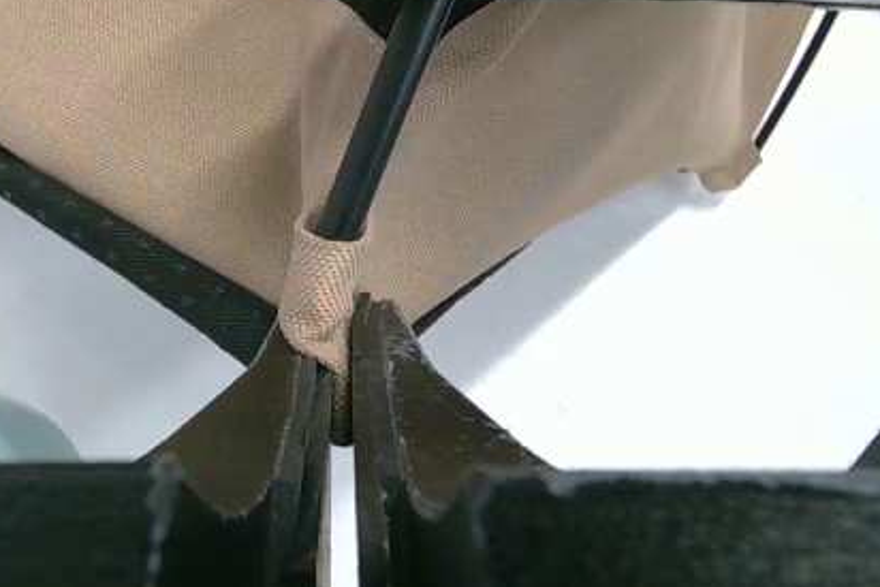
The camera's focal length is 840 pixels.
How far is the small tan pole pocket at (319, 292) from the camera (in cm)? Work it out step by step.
Real size ≈ 1.0 cm
Edges: (284, 286), (354, 299)
Size in pixels = √((354 - 284)² + (299 - 286)²) = 71 px
Distance = focal length · real size / size in pixels = 840 · 1.0 / 71 = 11.8 cm
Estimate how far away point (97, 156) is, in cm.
15.8
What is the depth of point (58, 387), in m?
0.429
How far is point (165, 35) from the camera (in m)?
0.155
